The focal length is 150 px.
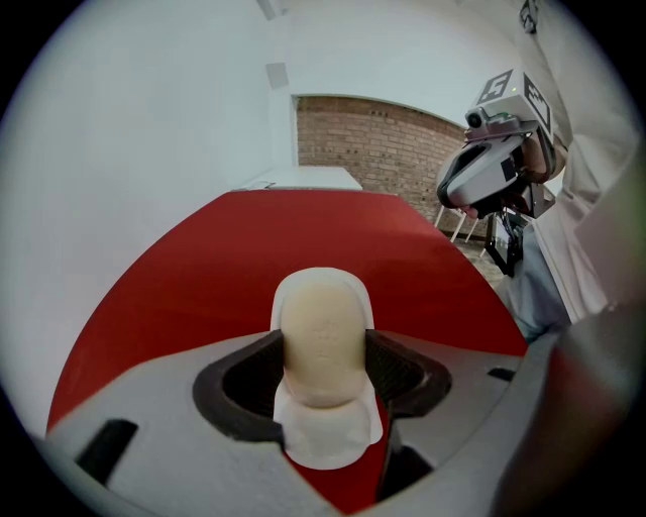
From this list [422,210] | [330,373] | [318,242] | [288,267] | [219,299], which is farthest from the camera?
[422,210]

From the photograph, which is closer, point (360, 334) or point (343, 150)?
point (360, 334)

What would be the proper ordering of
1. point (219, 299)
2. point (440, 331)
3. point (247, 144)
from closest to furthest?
1. point (440, 331)
2. point (219, 299)
3. point (247, 144)

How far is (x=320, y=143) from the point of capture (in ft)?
4.465

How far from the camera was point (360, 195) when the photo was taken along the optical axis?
59.5 cm

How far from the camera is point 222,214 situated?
413 millimetres

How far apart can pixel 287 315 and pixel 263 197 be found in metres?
0.554

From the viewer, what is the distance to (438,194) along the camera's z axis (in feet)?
0.395

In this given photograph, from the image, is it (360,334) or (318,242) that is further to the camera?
(318,242)

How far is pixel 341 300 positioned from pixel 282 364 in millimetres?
56

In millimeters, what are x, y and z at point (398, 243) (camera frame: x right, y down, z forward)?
(164, -30, 314)

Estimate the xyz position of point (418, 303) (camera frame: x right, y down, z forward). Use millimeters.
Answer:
(137, 66, 194)

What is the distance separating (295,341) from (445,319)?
20.9cm

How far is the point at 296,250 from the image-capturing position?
0.280 metres

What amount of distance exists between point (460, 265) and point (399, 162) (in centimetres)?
170.5

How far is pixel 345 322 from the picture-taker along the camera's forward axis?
9.0 centimetres

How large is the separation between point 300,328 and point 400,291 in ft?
0.588

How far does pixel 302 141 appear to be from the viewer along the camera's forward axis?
134.5 centimetres

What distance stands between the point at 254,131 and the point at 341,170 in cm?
72.3

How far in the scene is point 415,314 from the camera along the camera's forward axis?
0.593 ft

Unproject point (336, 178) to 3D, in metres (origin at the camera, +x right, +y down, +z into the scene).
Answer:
(0.080, -0.483, 0.860)

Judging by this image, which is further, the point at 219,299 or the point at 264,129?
the point at 264,129

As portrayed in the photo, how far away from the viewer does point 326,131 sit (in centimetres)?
128.5
